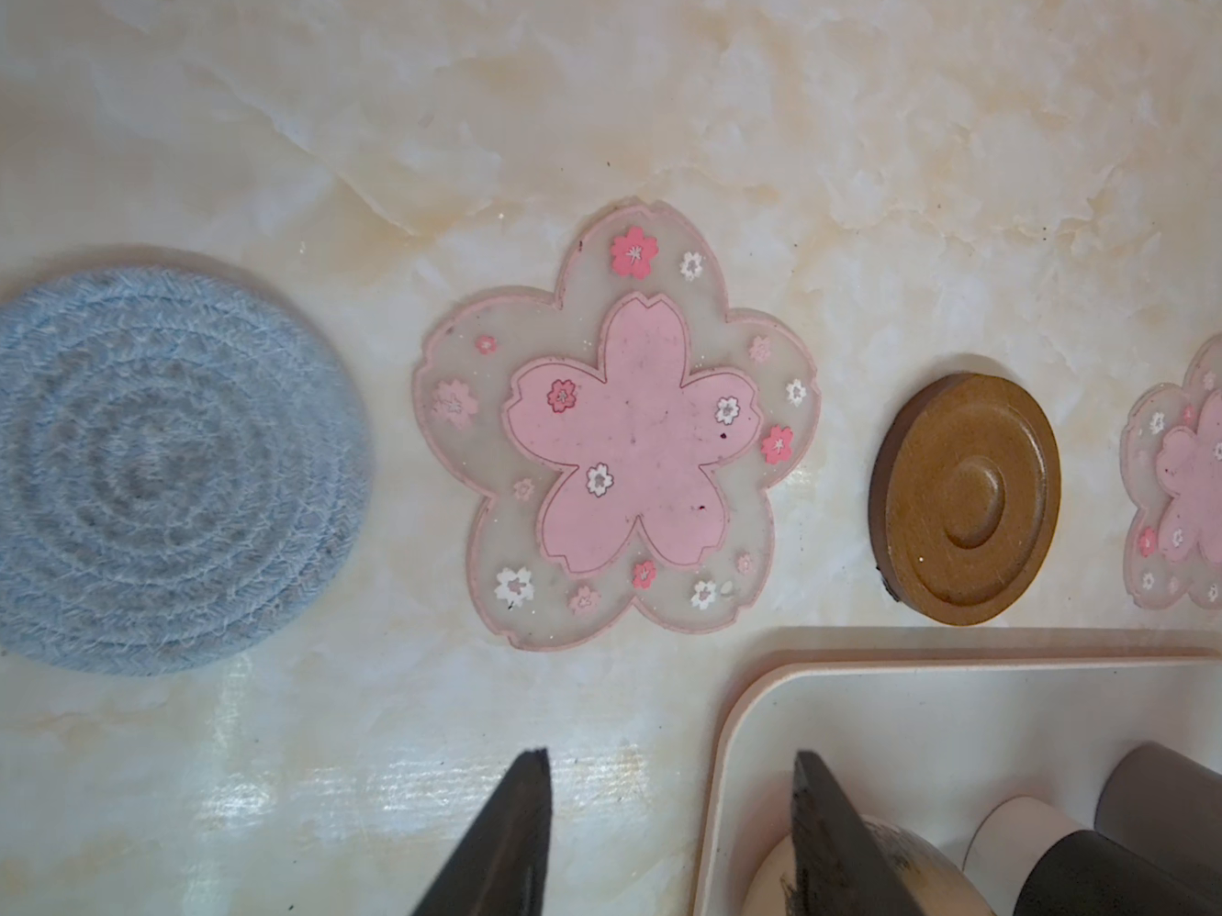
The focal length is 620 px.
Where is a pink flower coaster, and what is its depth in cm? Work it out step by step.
Location: (618, 407)
Opposite edges: (571, 250), (689, 630)
Size in pixels = √((689 - 571)² + (630 - 250)²) = 398 px
Actual size ≈ 14.3 cm
Depth = focal length · actual size / size in pixels = 620 · 14.3 / 398 = 22.3 cm
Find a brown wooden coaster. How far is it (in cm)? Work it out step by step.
Location: (967, 475)
Opposite edges: (941, 621), (987, 376)
Size in pixels = √((987 - 941)² + (621 - 376)²) = 249 px
Actual size ≈ 10.8 cm
Depth = focal length · actual size / size in pixels = 620 · 10.8 / 249 = 26.9 cm
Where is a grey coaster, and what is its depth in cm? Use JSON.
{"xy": [140, 483], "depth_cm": 17.1}
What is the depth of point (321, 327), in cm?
19.0
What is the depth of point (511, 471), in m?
0.21
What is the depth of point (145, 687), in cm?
18.0
